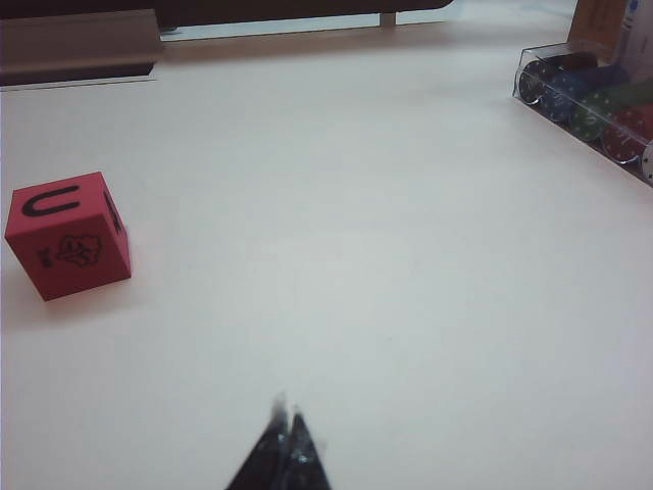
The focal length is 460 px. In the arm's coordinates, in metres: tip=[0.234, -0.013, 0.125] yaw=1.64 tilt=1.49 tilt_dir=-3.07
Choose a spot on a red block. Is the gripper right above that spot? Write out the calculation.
Red block: at (66, 234)
Going straight down, the gripper lands: below the image
Error right in the image ≈ -0.147 m
Error up in the image ≈ 0.155 m
Image right, in the arm's axes = (cos(yaw), sin(yaw)) = (cos(1.64), sin(1.64)) = (-0.069, 0.998)
Image up, in the arm's axes = (-sin(yaw), cos(yaw)) = (-0.998, -0.069)
Move = error right × image right + error up × image up = -0.147 × (-0.069, 0.998) + 0.155 × (-0.998, -0.069) = (-0.145, -0.157) m
New position = tip + move = (0.234, -0.013) + (-0.145, -0.157) = (0.089, -0.170) m
Distance to move = √((-0.145)² + (-0.157)²) = 0.214 m
Lined up (within 0.02 m)? 0.214 ≥ 0.02, so no
